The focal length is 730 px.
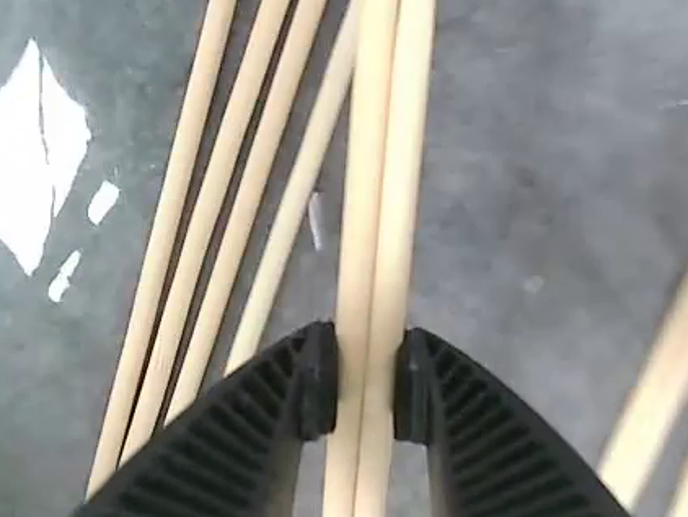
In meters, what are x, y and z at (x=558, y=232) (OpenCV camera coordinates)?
(0.053, -0.006, 0.178)

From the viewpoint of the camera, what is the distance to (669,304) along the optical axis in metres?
0.180

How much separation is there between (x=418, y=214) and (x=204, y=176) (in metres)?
0.053

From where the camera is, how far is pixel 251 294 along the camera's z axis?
0.187 m

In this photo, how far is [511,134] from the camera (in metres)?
0.174

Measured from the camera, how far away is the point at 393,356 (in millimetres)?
131

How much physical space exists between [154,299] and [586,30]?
0.124 m

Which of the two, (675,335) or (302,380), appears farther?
(675,335)

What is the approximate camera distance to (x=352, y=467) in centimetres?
13.4

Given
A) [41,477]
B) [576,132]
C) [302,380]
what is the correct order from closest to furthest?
[302,380] < [576,132] < [41,477]

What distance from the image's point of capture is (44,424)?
0.661ft

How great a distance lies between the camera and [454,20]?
16.9cm

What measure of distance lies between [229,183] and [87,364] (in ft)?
0.197

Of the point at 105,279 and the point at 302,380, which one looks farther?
the point at 105,279

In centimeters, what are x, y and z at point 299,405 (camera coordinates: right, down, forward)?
(-0.6, 2.2, 11.0)

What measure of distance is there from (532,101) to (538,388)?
0.073 m

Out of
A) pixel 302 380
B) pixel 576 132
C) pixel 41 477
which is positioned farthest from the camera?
pixel 41 477

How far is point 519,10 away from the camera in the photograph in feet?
0.547

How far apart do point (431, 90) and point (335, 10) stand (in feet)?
0.095

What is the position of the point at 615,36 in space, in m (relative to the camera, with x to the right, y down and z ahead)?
(0.064, -0.052, 0.166)

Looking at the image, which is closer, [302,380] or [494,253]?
[302,380]

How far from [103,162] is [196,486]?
4.53 inches

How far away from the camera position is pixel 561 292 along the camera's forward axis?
18.2 centimetres
